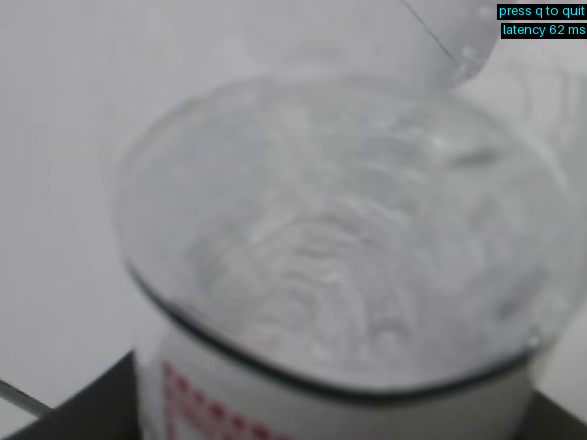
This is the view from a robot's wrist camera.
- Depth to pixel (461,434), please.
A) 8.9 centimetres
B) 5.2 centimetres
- A
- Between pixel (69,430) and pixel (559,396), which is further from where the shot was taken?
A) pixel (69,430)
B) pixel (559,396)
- B
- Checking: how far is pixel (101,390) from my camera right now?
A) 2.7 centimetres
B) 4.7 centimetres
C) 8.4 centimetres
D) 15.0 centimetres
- C
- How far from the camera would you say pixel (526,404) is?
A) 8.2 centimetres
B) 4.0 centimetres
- A
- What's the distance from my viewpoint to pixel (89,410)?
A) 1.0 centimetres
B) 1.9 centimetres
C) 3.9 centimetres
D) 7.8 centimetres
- D
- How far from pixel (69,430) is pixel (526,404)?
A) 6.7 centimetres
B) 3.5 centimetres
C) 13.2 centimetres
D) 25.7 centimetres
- A
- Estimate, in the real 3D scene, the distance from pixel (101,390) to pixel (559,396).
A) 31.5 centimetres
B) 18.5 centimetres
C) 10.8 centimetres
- B
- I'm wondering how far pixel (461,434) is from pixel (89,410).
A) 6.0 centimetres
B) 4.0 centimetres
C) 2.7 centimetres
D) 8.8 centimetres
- A
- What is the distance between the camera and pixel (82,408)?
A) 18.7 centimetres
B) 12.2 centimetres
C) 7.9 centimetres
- C
